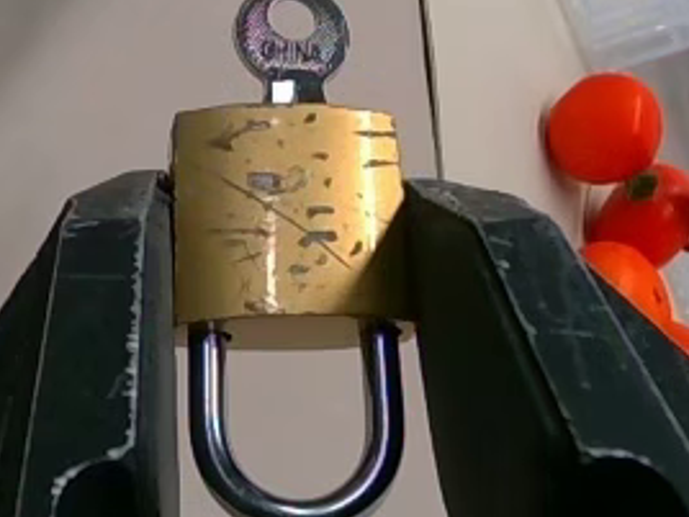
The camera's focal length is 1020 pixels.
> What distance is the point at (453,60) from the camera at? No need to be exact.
Estimated at 35 cm.
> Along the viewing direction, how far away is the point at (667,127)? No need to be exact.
Its depth is about 44 cm.
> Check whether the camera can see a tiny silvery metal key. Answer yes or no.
Yes.
